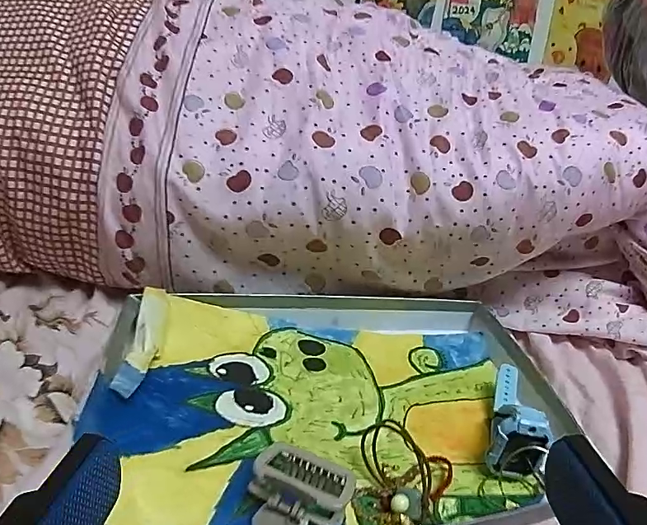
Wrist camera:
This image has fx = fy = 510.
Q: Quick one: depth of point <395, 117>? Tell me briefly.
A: From where the picture was taken, point <395, 117> is about 44.5 centimeters away.
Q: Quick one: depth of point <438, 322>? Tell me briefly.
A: From where the picture was taken, point <438, 322> is about 50.2 centimeters away.
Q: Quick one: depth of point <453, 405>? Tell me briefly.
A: From where the picture was taken, point <453, 405> is about 40.7 centimeters away.
